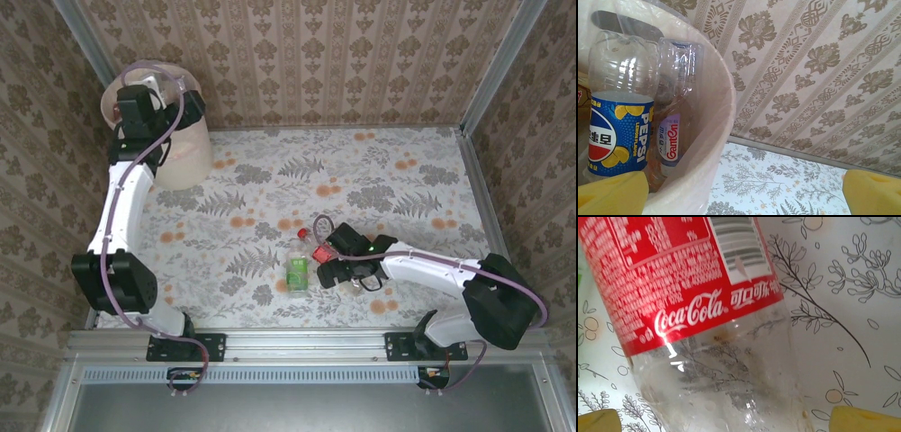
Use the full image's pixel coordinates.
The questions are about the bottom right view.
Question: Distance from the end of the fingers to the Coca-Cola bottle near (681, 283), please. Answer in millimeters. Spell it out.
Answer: sixty-two millimetres

